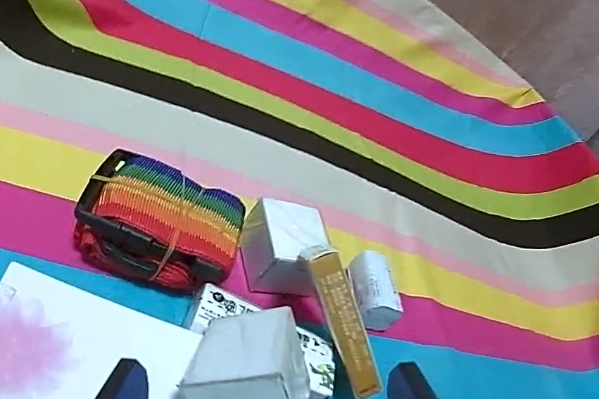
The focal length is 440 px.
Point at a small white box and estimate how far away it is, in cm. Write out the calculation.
Location: (284, 243)
Edge pixels: (275, 293), (293, 203)
Apparent size = √((293 − 275)² + (293 − 203)²) = 92 px
True size ≈ 5.3 cm
Depth = focal length × true size / apparent size = 440 × 5.3 / 92 = 25.3 cm
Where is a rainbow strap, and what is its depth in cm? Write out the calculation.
Location: (158, 229)
Edge pixels: (81, 194), (234, 260)
Apparent size = √((234 − 81)² + (260 − 194)²) = 167 px
True size ≈ 8.0 cm
Depth = focal length × true size / apparent size = 440 × 8.0 / 167 = 21.1 cm
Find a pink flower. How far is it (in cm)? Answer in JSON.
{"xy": [38, 355], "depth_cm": 13.1}
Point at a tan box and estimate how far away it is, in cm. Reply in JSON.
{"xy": [344, 327], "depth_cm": 20.4}
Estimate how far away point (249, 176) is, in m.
0.310
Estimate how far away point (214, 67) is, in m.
0.391
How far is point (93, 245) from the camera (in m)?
0.191
